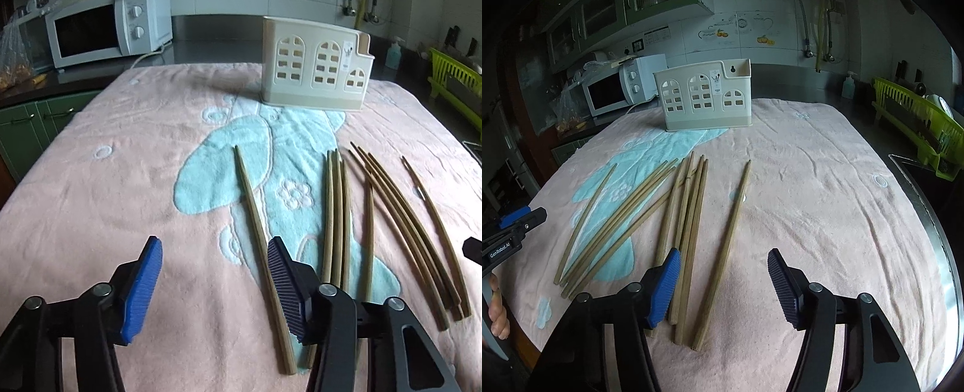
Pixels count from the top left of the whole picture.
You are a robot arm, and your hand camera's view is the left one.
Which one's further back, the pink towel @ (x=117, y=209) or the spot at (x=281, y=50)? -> spot at (x=281, y=50)
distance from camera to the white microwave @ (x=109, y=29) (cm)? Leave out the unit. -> 60
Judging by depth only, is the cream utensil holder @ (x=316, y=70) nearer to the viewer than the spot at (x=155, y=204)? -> nope
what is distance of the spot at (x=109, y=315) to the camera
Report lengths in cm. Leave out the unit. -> 7
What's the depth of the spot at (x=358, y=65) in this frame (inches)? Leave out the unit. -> 13
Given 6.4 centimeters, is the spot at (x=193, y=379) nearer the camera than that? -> nope
